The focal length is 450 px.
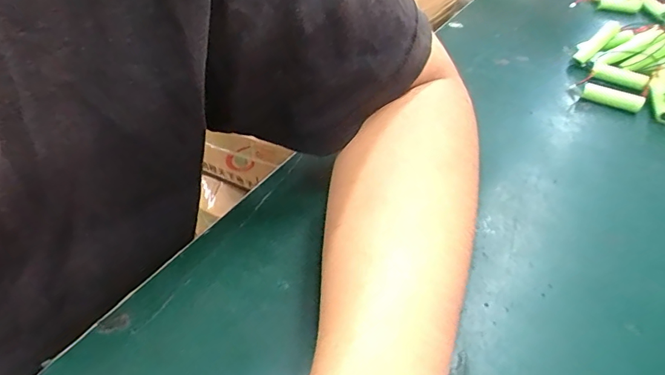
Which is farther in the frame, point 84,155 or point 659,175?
point 659,175

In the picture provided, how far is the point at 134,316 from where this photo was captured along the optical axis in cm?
23.4

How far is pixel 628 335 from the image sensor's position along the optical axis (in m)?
0.24

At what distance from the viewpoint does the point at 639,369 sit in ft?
0.76

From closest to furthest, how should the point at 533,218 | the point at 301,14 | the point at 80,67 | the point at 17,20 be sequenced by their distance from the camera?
1. the point at 17,20
2. the point at 80,67
3. the point at 301,14
4. the point at 533,218

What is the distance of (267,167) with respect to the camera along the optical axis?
636 millimetres

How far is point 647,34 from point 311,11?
0.43 metres

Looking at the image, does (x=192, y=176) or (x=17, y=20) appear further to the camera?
(x=192, y=176)

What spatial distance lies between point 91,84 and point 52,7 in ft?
0.11

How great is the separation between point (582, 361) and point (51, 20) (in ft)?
0.94

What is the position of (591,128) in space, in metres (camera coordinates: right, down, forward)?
(0.229, -0.053, 0.395)

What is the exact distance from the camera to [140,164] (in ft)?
0.78

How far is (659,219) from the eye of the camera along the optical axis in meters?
0.32

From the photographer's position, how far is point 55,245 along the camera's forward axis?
0.771 feet

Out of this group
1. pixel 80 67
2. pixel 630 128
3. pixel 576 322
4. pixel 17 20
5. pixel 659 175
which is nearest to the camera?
pixel 17 20

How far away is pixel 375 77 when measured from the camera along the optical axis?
0.24m

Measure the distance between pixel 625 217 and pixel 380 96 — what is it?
7.79 inches

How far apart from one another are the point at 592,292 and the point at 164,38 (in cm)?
26.6

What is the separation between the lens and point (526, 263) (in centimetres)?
27.7

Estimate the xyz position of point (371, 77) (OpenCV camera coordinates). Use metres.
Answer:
(0.021, -0.059, 0.240)

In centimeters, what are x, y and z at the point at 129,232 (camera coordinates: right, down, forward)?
(-11.9, 2.6, 26.1)

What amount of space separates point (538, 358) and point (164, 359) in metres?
0.19

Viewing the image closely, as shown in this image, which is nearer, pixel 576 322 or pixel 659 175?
pixel 576 322
